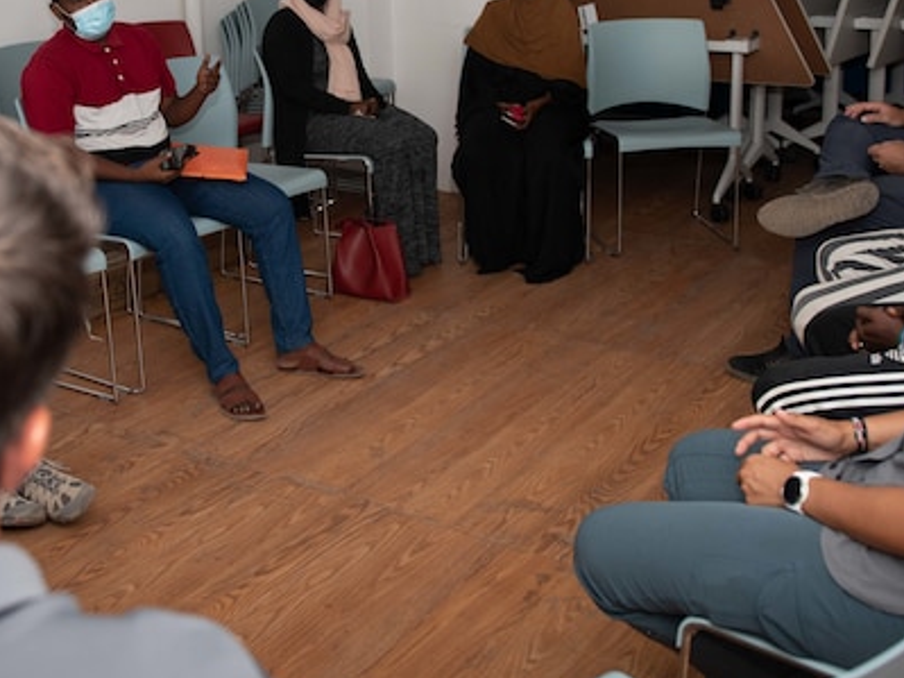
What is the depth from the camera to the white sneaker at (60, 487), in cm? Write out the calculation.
Opposite edges: (31, 470), (85, 514)
Actual size parallel to the image plane ≈ 17.1 cm
Size in pixels = √((85 - 31)² + (514 - 470)²) = 70 px
Focal length ≈ 1290 px
Depth = focal length × actual size / size in pixels = 1290 × 17.1 / 70 = 315.1 cm
